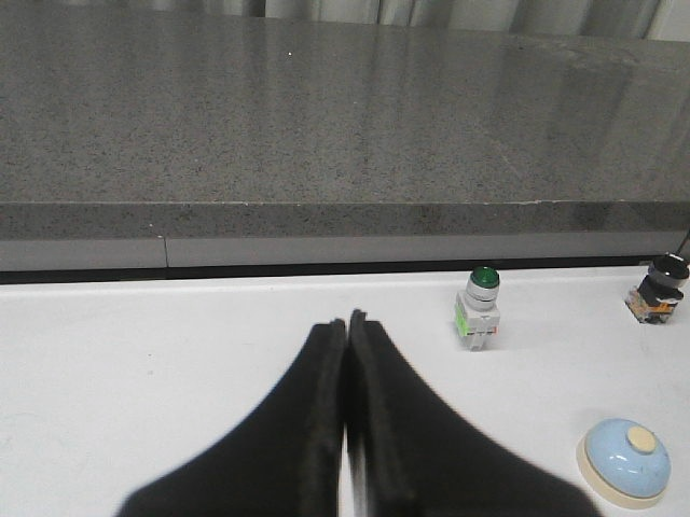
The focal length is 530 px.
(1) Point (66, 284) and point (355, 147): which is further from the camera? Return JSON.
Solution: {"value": "point (355, 147)"}
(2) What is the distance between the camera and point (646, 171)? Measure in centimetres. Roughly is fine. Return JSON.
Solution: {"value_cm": 60}
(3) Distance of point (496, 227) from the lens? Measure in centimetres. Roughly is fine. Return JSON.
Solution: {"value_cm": 55}
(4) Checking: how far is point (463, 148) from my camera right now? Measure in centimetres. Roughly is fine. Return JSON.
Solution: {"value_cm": 62}
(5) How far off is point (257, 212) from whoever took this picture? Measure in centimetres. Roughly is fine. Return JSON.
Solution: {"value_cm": 50}
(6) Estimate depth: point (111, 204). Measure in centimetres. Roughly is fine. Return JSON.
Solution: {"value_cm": 47}
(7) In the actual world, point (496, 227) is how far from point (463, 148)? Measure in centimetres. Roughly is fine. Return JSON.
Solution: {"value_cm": 12}
